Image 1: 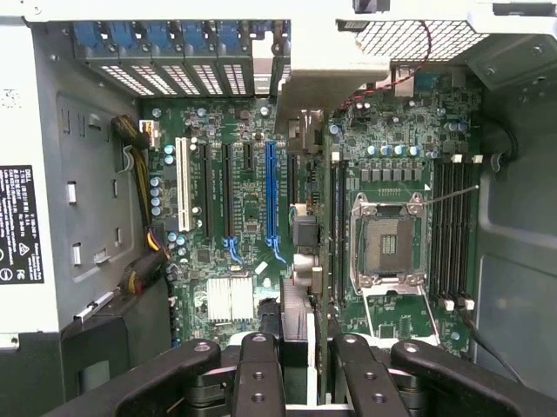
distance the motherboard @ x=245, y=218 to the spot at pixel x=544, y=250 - 24.9 centimeters
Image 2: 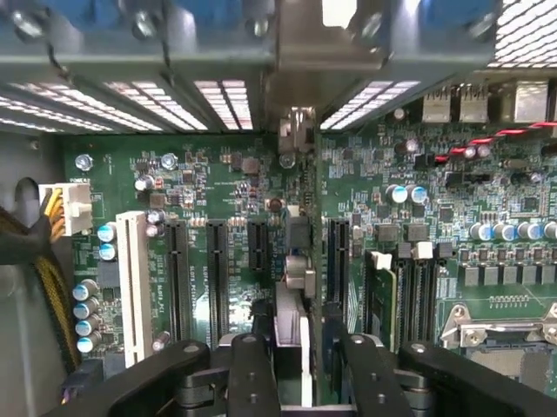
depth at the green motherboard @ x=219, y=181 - 17.2 centimeters
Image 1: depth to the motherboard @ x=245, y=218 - 33.0 centimeters
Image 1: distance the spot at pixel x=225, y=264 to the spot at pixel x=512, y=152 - 27.6 centimeters
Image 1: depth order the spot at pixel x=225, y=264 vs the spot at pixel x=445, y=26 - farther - the spot at pixel x=225, y=264
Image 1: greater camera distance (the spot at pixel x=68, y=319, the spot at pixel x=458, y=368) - the spot at pixel x=68, y=319
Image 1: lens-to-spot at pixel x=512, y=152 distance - 29.2 centimeters
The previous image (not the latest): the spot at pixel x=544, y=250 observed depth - 26.3 centimeters
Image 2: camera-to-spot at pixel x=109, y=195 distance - 17.0 centimeters
